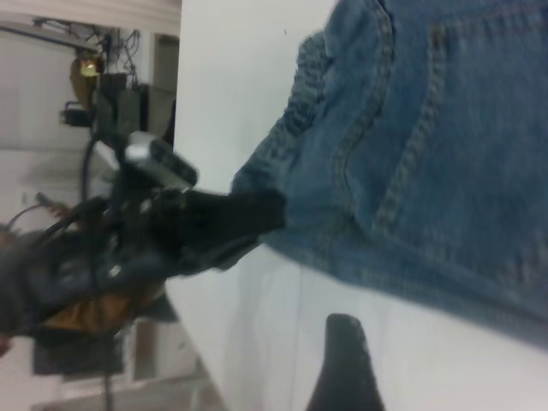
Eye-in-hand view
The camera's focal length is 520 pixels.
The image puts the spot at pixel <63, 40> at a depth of 189 cm.
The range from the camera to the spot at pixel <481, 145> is 26 cm.
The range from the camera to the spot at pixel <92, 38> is 192 cm.
